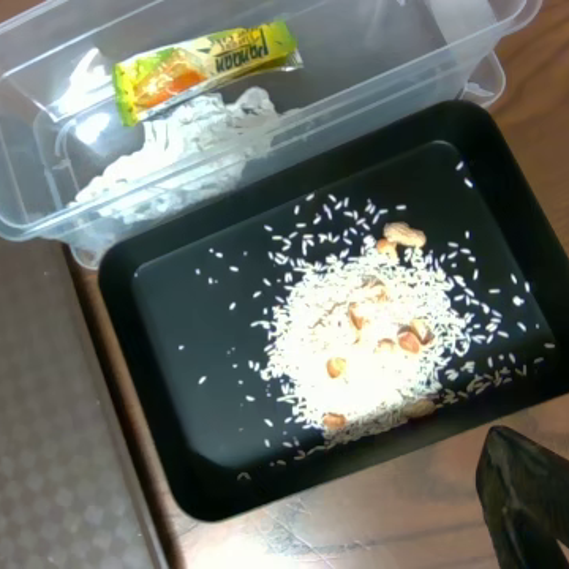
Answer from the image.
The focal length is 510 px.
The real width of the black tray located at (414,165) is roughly 27 cm.
